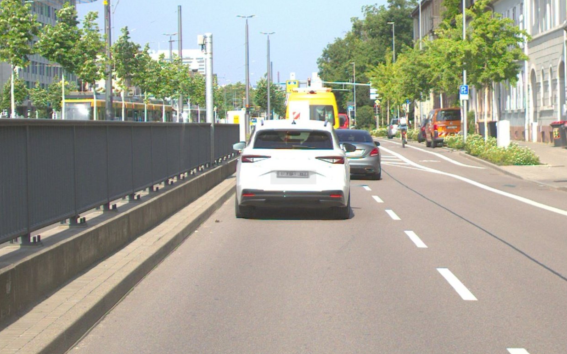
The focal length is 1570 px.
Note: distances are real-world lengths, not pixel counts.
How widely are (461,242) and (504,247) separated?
2.84ft

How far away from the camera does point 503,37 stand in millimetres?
65009

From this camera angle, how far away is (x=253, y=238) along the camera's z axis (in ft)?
67.3

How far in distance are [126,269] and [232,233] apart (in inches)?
271

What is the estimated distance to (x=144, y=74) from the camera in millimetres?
79925

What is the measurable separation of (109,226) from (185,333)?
4.06 meters

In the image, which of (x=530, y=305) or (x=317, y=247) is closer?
(x=530, y=305)

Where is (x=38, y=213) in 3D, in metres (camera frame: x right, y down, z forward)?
(-1.92, 0.29, 12.43)

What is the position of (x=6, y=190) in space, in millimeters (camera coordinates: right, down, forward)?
(-1963, 91, 11208)

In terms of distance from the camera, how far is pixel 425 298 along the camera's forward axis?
536 inches

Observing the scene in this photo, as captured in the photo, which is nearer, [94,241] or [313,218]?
[94,241]

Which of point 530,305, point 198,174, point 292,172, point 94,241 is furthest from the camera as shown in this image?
point 198,174

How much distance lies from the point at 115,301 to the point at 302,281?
3.07 m

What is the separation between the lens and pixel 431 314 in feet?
41.1

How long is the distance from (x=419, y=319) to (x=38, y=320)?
304 centimetres

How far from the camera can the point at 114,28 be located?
228 ft

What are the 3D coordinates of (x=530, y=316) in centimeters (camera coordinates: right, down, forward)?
(195, 110, 1240)

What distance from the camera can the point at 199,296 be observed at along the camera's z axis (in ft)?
45.2

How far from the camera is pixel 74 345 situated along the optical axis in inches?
404

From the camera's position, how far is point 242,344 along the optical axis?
10751mm

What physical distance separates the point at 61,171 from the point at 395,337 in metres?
3.76

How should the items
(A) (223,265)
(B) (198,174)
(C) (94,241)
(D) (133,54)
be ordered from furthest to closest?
(D) (133,54) → (B) (198,174) → (A) (223,265) → (C) (94,241)

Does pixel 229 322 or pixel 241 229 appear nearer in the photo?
pixel 229 322
